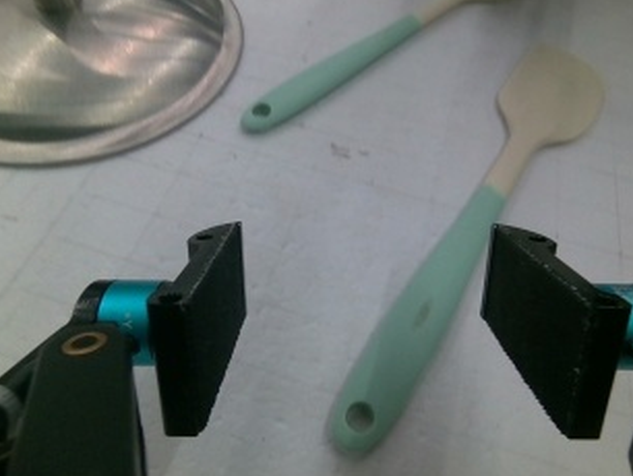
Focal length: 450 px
Suppose the robot picks up the mint-handled cream spatula seen at (549, 98), then the handle seen at (398, 354). Which way does its hand move between the picks, left or right? Answer: left
Rotate this picture by 180°. Which side is the mint-handled cream spatula seen at (549, 98) on relative to the handle seen at (398, 354), left or right? Answer: left
Which is nearer to bumping into the bottom border of the picture: the mint-handled cream spatula seen at (549, 98) or the handle seen at (398, 354)? Answer: the handle
Suppose a person claims the mint-handled cream spatula seen at (549, 98) is closer to the lens than the handle seen at (398, 354). Is that person right or wrong? Answer: wrong
If someone wrongly assumed the handle seen at (398, 354) and the mint-handled cream spatula seen at (549, 98) were equally far from the camera, would they underestimate or overestimate how big the handle seen at (398, 354) is compared with the mint-handled cream spatula seen at (549, 98)? Answer: overestimate
